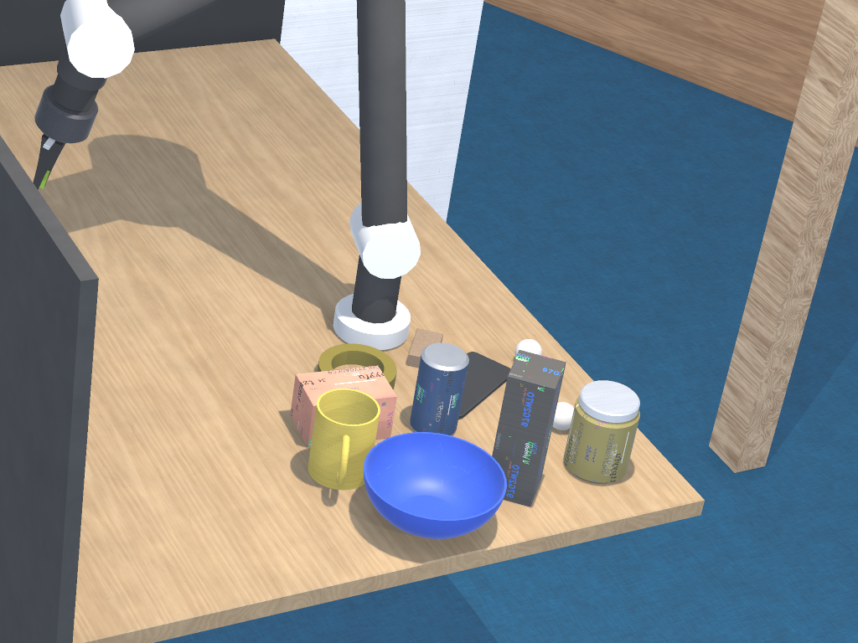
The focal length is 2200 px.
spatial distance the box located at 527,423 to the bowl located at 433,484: 16 cm
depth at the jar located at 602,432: 296 cm
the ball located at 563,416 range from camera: 308 cm
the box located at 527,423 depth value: 288 cm
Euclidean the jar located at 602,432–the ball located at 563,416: 13 cm
